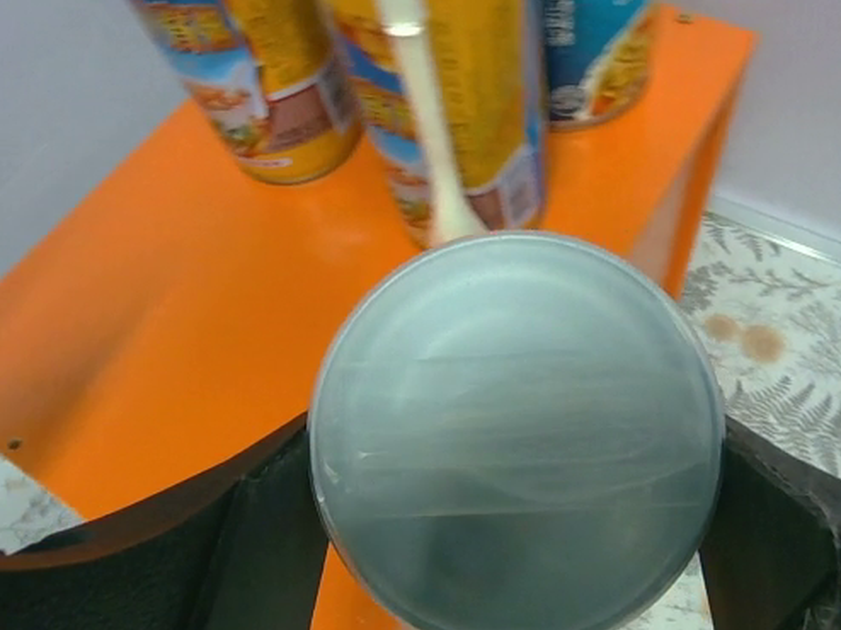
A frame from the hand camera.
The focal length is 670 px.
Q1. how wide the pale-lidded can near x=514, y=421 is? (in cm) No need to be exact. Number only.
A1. 7

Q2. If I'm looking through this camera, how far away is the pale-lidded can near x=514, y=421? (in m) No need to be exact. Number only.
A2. 0.11

